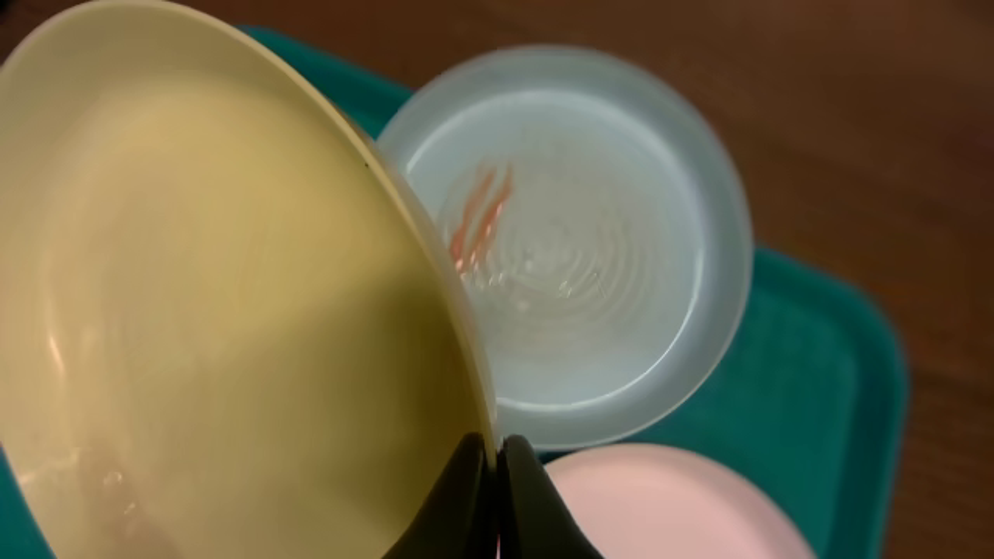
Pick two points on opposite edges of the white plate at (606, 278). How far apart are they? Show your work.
Physical size ~ 18.8 cm
Opposite edges: (511, 50), (665, 411)
Size in pixels = sqrt((665 - 511)**2 + (411 - 50)**2) = 392 px
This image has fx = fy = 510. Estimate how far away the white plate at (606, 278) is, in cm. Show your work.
Distance from the camera = focal length * physical size / size in pixels = 510 * 18.8 / 392 = 24.5 cm
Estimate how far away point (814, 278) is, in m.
0.27
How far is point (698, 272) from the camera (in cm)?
24.7
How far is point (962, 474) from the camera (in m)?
0.26
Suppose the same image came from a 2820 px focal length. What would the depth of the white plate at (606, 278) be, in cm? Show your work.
Distance from the camera = focal length * physical size / size in pixels = 2820 * 18.8 / 392 = 135.2 cm
